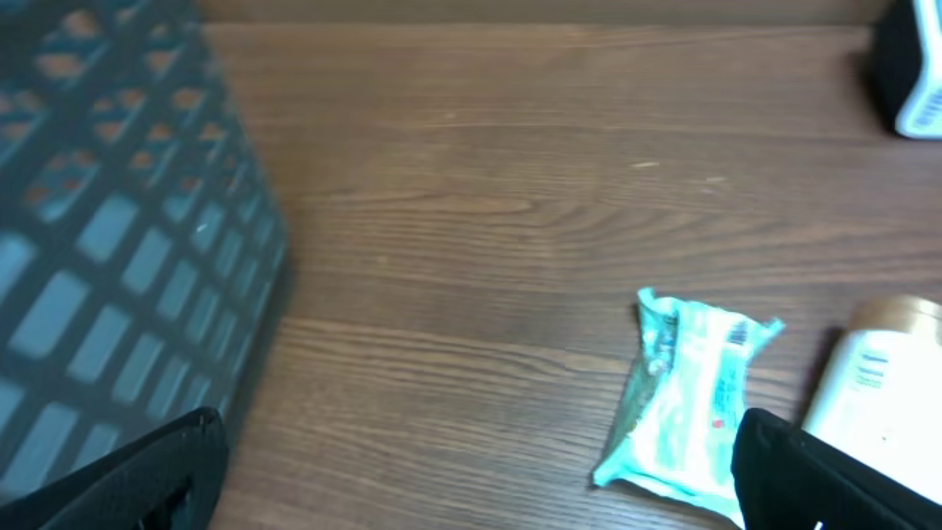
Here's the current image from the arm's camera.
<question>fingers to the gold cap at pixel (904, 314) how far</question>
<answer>Estimated at 0.270 m.</answer>
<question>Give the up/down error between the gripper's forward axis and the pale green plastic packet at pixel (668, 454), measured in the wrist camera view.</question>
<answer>Nudge it 0.115 m down.</answer>
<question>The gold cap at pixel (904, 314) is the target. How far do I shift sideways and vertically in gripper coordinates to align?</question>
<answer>Go 0.224 m right and 0.058 m down.</answer>
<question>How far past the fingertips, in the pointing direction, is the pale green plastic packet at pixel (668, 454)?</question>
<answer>Estimated 0.101 m.</answer>
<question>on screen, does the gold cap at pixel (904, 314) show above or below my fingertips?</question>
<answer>The gold cap at pixel (904, 314) appears above the fingertips in the image.</answer>
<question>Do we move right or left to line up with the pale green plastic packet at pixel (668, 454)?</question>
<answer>right</answer>
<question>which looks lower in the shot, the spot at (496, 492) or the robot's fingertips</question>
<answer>In the shot, the spot at (496, 492) appears lower than the robot's fingertips.</answer>
